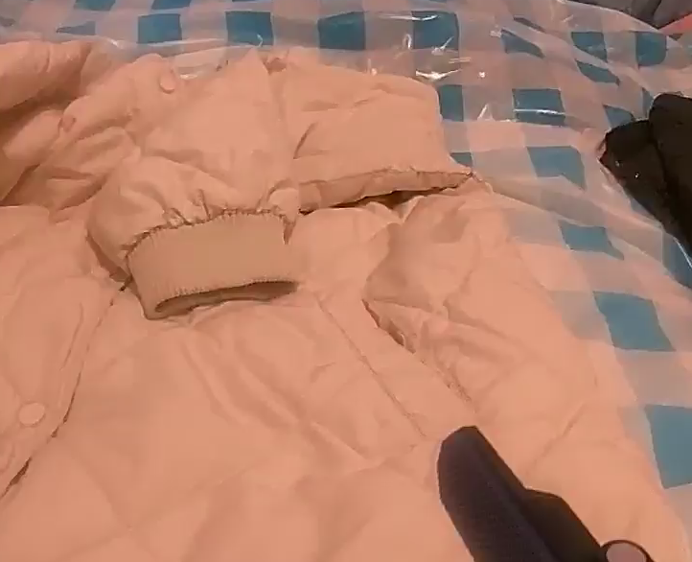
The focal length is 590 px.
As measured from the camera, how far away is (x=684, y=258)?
1.565 ft

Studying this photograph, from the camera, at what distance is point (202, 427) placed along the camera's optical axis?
0.881 feet

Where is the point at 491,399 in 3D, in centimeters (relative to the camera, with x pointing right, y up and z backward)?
(7.2, -5.6, -27.7)

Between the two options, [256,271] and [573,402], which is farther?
[256,271]

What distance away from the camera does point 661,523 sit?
0.226 m

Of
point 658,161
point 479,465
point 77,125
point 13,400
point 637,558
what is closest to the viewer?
point 637,558

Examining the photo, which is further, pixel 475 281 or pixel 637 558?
pixel 475 281

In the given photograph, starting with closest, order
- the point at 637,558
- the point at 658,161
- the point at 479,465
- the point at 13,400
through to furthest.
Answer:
the point at 637,558
the point at 479,465
the point at 13,400
the point at 658,161

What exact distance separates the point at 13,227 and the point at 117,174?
3.77 inches

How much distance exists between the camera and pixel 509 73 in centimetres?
63.0

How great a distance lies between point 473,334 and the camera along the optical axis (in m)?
0.312

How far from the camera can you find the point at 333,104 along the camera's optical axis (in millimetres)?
530

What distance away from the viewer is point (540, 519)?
0.285 feet

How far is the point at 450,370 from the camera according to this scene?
0.298 m

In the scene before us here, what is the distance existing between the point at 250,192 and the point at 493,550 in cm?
31.4

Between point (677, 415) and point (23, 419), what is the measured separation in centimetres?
36.4

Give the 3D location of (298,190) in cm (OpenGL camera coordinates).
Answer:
(-3.4, 6.7, -43.6)

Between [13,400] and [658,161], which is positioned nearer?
[13,400]

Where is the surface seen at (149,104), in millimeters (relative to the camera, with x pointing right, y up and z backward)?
(-157, 147, -452)

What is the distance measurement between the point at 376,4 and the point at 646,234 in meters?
0.415

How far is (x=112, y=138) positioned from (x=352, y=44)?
0.336 meters

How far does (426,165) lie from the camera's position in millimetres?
467
